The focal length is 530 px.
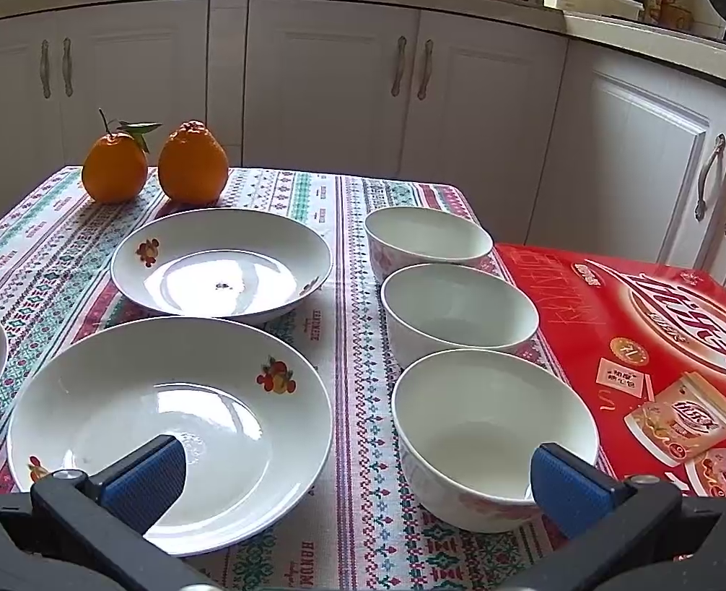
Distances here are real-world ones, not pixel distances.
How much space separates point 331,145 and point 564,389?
1.05m

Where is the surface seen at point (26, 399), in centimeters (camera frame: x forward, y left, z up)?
(25.9, 19.2, -5.7)

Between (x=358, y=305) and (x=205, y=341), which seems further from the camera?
(x=358, y=305)

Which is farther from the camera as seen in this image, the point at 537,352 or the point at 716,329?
the point at 716,329

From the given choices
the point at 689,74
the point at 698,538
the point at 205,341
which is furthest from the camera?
the point at 689,74

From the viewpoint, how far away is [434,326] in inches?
15.70

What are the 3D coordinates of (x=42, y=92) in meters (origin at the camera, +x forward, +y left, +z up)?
(1.057, 0.764, 0.495)

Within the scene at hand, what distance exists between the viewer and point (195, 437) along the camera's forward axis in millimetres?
294

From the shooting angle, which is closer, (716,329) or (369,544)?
(369,544)

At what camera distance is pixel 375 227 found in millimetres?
470

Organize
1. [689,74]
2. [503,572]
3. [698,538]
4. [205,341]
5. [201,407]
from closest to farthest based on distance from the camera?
[698,538]
[503,572]
[201,407]
[205,341]
[689,74]

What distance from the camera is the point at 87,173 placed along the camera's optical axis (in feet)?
1.78

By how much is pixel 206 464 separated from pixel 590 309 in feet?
1.28

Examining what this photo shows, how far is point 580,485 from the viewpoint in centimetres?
10.0

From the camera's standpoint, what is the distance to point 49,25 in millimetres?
974

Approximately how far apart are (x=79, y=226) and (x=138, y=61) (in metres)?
0.75

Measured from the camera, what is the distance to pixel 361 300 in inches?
17.58

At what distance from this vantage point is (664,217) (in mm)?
830

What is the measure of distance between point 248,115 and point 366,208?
69.0cm

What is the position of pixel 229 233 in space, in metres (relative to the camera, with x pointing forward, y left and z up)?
(0.492, 0.124, 0.059)

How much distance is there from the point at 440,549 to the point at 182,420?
166mm

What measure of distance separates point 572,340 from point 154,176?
537 millimetres

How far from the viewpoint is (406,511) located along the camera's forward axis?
27.0cm
